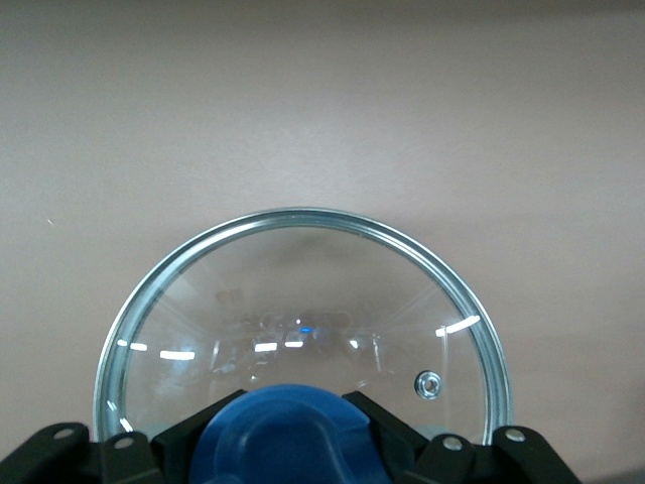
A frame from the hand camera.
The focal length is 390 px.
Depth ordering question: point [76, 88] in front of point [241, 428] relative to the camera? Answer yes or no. no
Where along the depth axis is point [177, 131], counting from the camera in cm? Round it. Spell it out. thirty-one centimetres
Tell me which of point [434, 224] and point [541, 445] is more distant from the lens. point [434, 224]
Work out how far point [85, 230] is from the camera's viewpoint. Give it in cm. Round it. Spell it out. thirty-one centimetres
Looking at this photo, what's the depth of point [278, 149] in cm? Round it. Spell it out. thirty-one centimetres
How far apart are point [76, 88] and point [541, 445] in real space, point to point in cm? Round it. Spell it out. thirty-six centimetres
